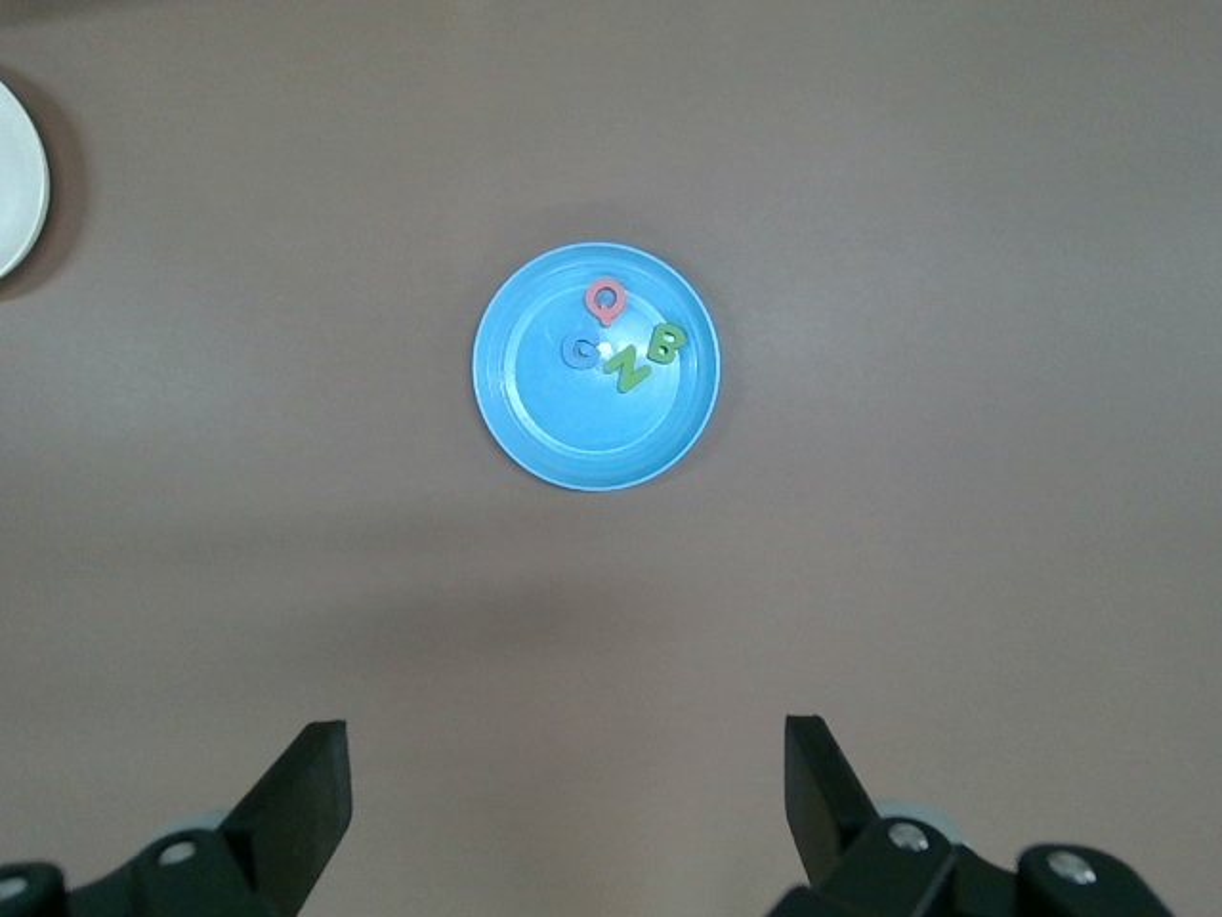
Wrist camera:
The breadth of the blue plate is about 7.7 in.
